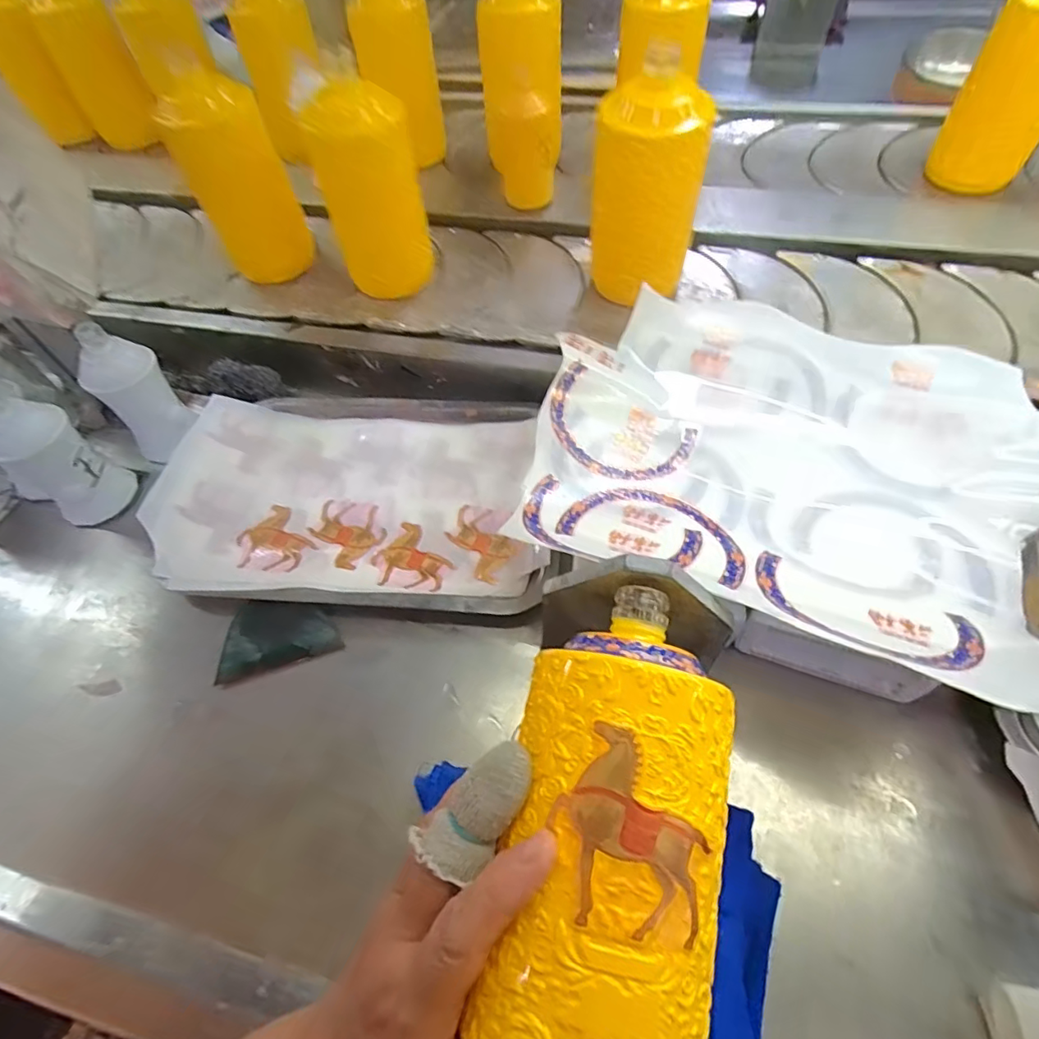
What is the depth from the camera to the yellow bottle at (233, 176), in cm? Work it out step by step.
Edges: (184, 72), (289, 282)
Actual size across the view ≈ 22.5 cm
Size in pixels = √((289 − 184)² + (282 − 72)²) = 235 px
Focal length ≈ 550 px
Distance from the camera = focal length × actual size ÷ size in pixels = 550 × 22.5 ÷ 235 = 52.7 cm
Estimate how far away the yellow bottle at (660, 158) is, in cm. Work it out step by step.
Edges: (670, 47), (619, 304)
Actual size across the view ≈ 22.6 cm
Size in pixels = √((670 − 619)² + (304 − 47)²) = 262 px
Distance from the camera = focal length × actual size ÷ size in pixels = 550 × 22.6 ÷ 262 = 47.4 cm
